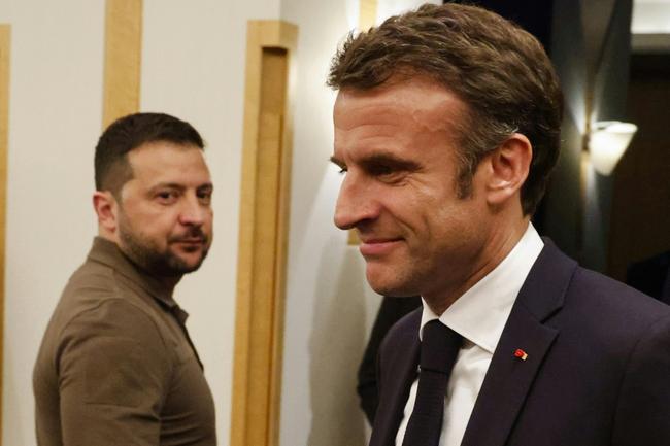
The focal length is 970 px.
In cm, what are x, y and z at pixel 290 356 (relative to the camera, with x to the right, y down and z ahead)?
(-14, 41, 300)

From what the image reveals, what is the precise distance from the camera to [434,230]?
1216mm

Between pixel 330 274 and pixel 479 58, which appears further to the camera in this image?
pixel 330 274

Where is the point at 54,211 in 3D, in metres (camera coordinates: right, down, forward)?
(-0.92, -0.04, 3.20)

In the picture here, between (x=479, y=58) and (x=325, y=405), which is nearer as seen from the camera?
(x=479, y=58)

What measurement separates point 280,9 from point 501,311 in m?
1.80

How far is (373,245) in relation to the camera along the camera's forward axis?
1233mm

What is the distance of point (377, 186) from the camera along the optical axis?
1235 mm

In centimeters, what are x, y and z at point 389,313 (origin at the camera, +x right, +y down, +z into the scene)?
(19, 31, 337)

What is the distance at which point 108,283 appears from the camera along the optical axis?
2.26m

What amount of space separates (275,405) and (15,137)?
124 centimetres

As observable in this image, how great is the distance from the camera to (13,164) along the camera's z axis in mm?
3236

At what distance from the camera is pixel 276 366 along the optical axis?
2.94 m

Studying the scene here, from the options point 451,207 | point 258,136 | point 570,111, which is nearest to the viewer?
point 451,207

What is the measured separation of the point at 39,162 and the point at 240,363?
960mm

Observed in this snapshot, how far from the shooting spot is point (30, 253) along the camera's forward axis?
128 inches

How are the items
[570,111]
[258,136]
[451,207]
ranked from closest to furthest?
1. [451,207]
2. [258,136]
3. [570,111]

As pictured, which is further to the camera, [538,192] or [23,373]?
[23,373]

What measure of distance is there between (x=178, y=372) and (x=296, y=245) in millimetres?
827

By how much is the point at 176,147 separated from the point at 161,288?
376 millimetres

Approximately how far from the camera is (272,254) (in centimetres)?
292

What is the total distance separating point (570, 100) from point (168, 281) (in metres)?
1.76

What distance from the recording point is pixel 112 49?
3.05 meters
